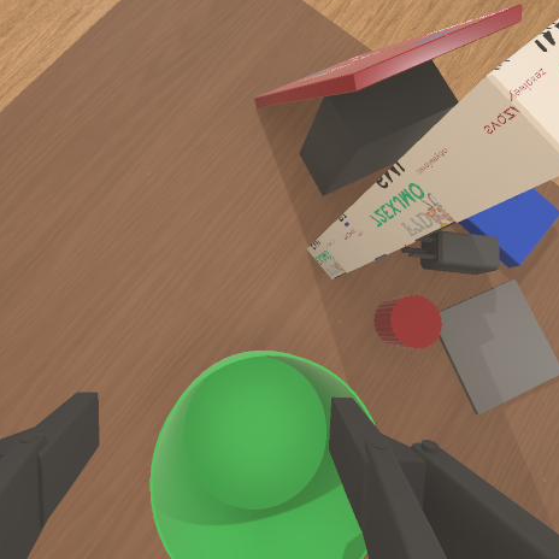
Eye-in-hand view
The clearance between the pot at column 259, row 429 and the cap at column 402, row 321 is 5.7 cm.
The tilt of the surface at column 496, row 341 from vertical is 90°.
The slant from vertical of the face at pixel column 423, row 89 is 90°.
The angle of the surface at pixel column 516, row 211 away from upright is 90°.
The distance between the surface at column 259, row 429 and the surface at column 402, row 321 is 12.2 cm.
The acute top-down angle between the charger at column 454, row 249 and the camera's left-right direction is 5°.
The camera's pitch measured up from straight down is 13°.
